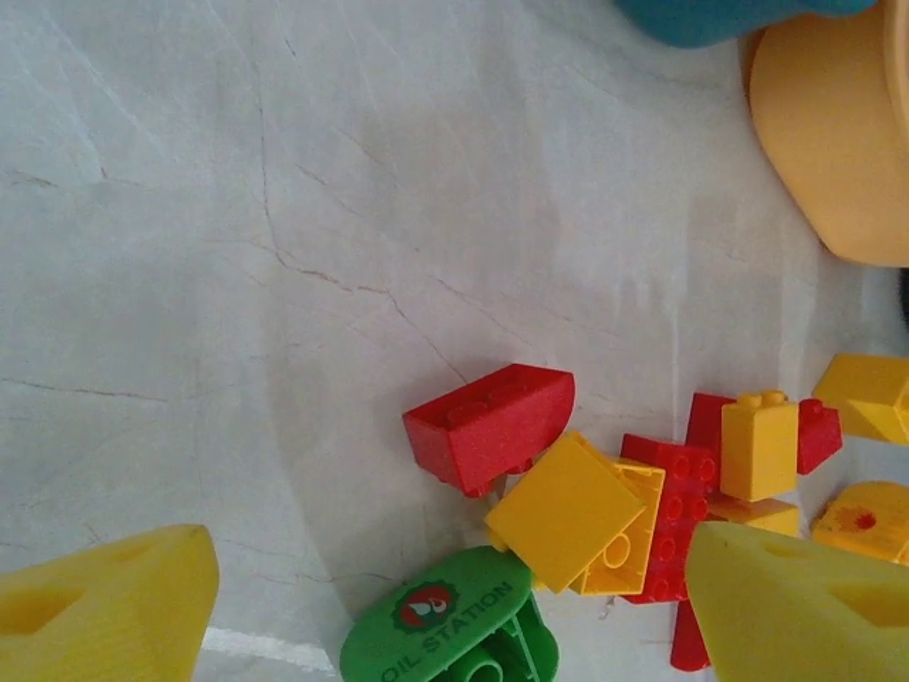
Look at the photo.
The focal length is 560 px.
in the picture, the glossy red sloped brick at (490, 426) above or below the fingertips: Above
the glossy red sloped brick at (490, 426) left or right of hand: Right
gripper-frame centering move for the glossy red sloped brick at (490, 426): 0.5in to the right, then 0.8in down
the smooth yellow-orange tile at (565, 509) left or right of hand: Right
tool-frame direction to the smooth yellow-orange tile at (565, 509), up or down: Down
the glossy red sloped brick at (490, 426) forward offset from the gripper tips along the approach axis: 2.6in
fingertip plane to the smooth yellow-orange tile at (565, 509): 2.4in
